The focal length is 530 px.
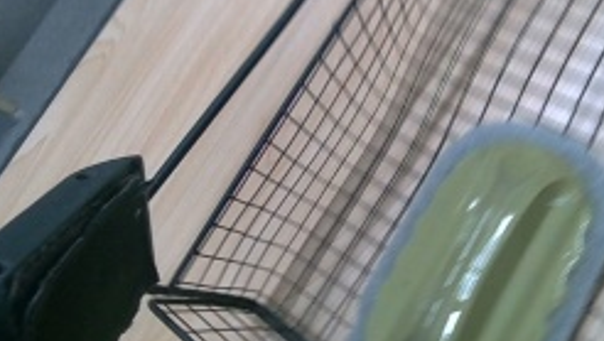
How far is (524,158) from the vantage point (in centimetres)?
21.2

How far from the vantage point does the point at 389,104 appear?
0.913ft

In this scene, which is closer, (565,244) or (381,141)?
(565,244)

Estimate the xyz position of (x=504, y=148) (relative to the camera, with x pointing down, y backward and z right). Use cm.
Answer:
(-0.9, -22.0, 8.5)

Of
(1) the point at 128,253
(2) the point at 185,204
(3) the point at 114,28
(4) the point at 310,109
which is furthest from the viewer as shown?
(3) the point at 114,28

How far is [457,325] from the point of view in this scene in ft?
0.633

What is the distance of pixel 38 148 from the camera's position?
0.388 metres

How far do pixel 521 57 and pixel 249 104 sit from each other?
15.4 cm

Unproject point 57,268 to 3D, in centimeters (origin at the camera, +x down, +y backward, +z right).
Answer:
(1.2, -6.6, -2.9)

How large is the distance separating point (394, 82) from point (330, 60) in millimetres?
42

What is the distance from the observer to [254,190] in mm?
298

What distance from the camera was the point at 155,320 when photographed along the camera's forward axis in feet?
0.998

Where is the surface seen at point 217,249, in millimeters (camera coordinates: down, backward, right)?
(42, -292, -45)

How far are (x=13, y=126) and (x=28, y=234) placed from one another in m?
1.418

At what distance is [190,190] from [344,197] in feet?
0.325

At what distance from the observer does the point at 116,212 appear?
0.081 m

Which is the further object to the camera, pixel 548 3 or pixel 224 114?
pixel 224 114

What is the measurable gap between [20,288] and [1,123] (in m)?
1.432

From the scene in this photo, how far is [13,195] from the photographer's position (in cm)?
38.4

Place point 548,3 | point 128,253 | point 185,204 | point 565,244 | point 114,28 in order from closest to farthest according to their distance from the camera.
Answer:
point 128,253, point 565,244, point 548,3, point 185,204, point 114,28

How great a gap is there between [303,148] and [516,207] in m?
0.128

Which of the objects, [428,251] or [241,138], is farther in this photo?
[241,138]

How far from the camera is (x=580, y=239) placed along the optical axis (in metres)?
0.200
